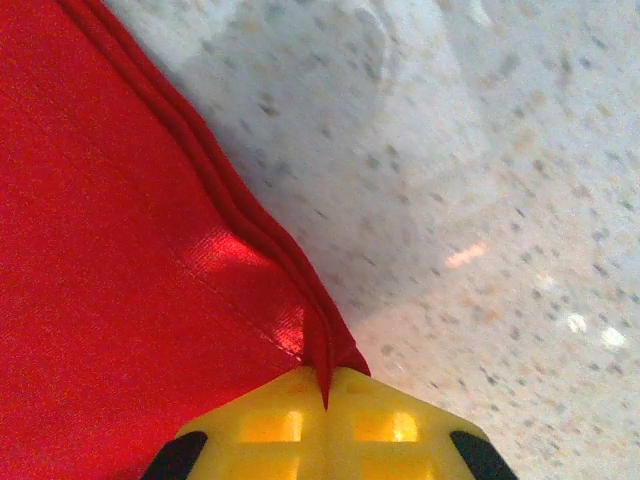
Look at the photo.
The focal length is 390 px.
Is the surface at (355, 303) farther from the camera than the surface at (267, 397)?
Yes.

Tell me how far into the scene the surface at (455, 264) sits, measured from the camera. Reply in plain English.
The picture puts the surface at (455, 264) at a depth of 10.0 cm.

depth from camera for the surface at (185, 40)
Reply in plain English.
Along the camera's viewing axis, the surface at (185, 40) is 7.8 cm out.

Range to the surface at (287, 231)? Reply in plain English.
The distance between the lens and the surface at (287, 231) is 9.4 cm.

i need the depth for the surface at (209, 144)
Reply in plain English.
The depth of the surface at (209, 144) is 8.4 cm.

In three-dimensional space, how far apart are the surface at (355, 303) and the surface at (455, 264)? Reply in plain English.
The surface at (355, 303) and the surface at (455, 264) are 2.8 cm apart.

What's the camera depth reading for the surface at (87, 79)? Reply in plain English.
From the viewpoint of this photo, the surface at (87, 79) is 7.7 cm away.

